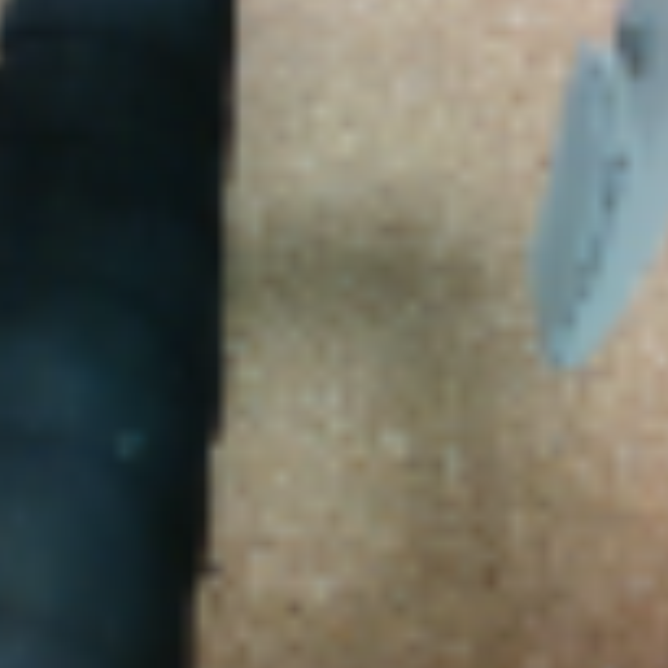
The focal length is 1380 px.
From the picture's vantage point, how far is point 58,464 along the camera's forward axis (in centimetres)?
11.9

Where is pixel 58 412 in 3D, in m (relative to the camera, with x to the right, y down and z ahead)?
(-0.024, 0.007, 0.122)

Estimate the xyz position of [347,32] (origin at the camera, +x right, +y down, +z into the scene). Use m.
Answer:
(0.003, -0.081, 0.366)

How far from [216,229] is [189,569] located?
0.041 meters

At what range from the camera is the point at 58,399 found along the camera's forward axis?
0.403 feet

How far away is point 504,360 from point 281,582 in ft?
0.223

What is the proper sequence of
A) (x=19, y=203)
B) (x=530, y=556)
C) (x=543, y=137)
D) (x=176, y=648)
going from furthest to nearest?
(x=543, y=137) → (x=530, y=556) → (x=19, y=203) → (x=176, y=648)

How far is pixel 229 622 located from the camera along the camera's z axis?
27.5 cm

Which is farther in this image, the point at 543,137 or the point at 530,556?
the point at 543,137

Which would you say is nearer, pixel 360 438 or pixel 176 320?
pixel 176 320

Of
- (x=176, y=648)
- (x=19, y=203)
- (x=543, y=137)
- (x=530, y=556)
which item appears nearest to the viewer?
(x=176, y=648)

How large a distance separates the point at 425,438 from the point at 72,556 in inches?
7.15

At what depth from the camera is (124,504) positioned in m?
0.119

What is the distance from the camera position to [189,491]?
127mm

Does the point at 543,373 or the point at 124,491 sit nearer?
the point at 124,491

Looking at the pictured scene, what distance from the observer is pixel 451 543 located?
27.6 centimetres

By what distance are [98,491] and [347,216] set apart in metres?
0.217

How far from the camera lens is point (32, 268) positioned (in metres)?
0.132

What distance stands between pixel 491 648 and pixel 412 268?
9.3cm

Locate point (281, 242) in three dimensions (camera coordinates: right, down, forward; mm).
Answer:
(-13, -22, 330)

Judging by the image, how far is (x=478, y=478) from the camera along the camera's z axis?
28.3cm

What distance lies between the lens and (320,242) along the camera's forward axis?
1.074 ft

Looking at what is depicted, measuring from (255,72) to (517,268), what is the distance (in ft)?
0.319
